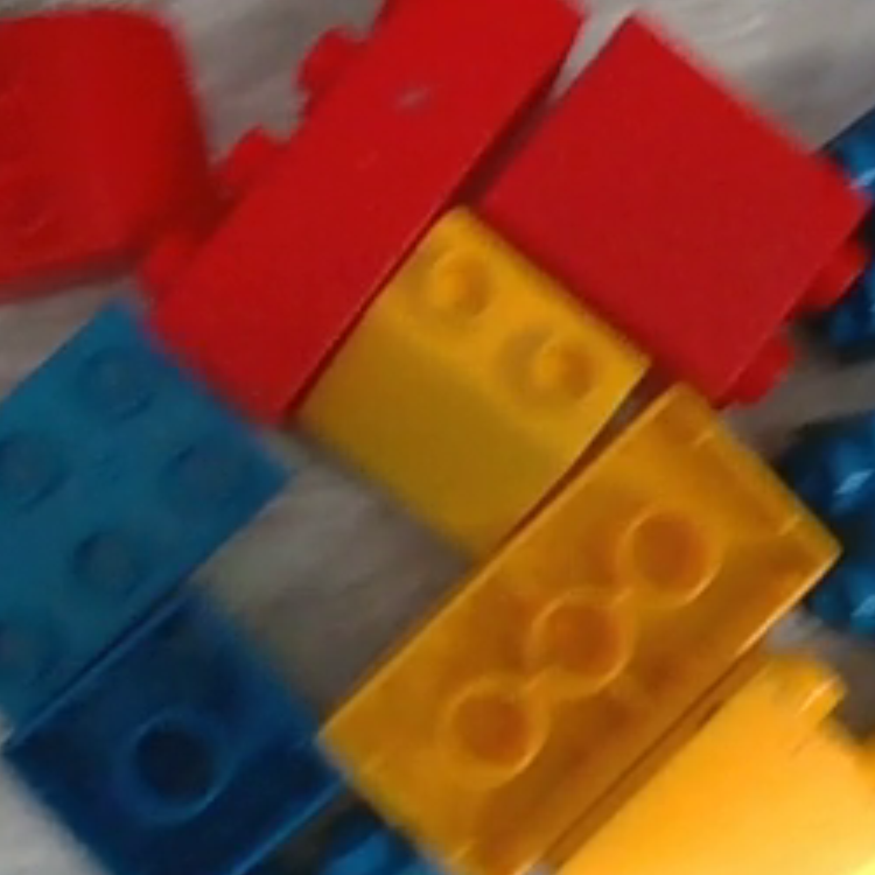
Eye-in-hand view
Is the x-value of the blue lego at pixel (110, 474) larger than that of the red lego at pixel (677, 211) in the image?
no

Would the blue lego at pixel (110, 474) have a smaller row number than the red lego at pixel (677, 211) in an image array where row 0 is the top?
no

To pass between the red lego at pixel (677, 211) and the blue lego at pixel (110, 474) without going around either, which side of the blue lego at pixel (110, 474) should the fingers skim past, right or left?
right

